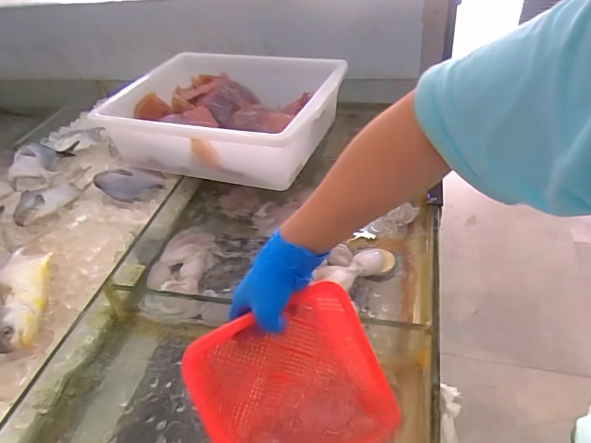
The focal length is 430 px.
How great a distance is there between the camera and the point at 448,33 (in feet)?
3.35

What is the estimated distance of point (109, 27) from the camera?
103.9cm

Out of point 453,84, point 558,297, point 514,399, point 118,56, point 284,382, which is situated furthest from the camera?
point 558,297

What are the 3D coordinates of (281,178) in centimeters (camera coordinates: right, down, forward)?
(-2.5, -7.6, 76.3)

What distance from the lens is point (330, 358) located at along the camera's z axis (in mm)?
564

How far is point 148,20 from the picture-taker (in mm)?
1012

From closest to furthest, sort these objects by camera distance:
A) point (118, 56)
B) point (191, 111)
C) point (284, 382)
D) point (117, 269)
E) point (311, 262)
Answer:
1. point (311, 262)
2. point (284, 382)
3. point (117, 269)
4. point (191, 111)
5. point (118, 56)

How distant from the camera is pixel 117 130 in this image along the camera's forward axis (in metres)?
0.78

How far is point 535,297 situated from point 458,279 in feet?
0.82

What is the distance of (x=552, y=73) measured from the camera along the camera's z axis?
0.817ft

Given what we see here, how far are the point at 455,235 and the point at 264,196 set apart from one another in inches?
38.11

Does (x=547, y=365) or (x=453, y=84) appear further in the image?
(x=547, y=365)

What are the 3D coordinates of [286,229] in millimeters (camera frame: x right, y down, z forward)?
(-9, 8, 429)

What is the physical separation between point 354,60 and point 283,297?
0.75m

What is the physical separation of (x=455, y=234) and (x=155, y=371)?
1.25 metres

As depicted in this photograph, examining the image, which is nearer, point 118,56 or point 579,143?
point 579,143

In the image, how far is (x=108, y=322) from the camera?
0.67 meters

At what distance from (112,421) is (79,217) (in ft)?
1.32

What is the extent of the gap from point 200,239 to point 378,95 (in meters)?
0.62

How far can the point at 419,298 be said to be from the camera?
0.69 m

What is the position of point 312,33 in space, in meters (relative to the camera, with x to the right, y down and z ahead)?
(0.039, -0.433, 0.992)

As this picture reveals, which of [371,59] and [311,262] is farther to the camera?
[371,59]

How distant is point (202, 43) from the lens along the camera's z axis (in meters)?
1.05
